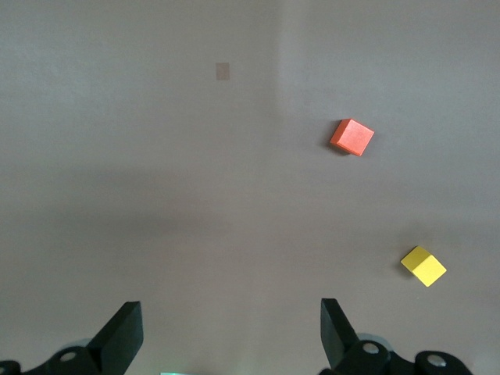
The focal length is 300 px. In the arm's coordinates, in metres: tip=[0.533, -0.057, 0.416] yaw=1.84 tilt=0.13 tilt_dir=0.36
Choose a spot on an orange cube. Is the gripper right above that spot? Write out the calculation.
Orange cube: at (353, 136)
Going straight down, the gripper lands at: (244, 175)
Gap right in the picture: about 0.191 m
Gap up in the picture: about 0.071 m
Picture right, in the arm's axes = (cos(yaw), sin(yaw)) = (cos(1.84), sin(1.84)) = (-0.266, 0.964)
Picture up, in the arm's axes = (-sin(yaw), cos(yaw)) = (-0.964, -0.266)
Move = gap right * picture right + gap up * picture up = 0.191 * (-0.266, 0.964) + 0.071 * (-0.964, -0.266) = (-0.119, 0.165) m
Target = tip + move = (0.533, -0.057) + (-0.119, 0.165) = (0.414, 0.108) m
Length of the move = sqrt((-0.119)^2 + 0.165^2) = 0.203 m
Lined up (within 0.02 m)? 0.203 >= 0.02, so no
